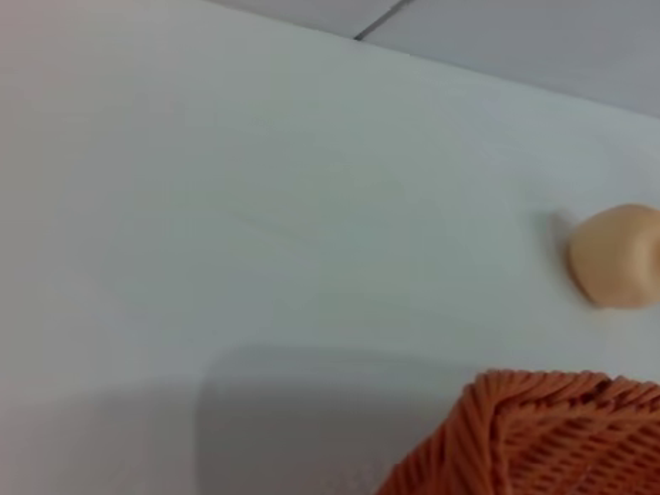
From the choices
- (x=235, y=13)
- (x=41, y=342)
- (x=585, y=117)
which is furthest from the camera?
(x=585, y=117)

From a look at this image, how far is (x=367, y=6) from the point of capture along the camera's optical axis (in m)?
0.426

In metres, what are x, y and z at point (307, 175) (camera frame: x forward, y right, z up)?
(0.391, -0.010, 0.033)

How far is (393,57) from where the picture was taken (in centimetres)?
47.3

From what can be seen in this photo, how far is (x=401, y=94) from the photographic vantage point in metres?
0.463

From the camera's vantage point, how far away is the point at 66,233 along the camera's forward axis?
0.303 metres

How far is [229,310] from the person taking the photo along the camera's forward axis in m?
0.332

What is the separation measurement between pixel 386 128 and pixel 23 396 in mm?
237

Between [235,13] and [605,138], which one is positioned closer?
[235,13]

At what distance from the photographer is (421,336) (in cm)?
38.9

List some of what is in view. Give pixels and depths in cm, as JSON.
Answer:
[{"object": "table", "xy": [147, 202], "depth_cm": 33.0}]

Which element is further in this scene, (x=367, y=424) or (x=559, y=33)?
(x=559, y=33)

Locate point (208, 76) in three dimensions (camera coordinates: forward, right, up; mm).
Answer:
(378, -53, 75)

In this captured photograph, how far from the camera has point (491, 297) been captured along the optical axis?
0.430 metres

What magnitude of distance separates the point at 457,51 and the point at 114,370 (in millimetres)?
289

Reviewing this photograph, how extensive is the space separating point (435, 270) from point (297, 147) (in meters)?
0.089

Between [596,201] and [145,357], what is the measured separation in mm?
333

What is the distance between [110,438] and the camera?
0.281 meters
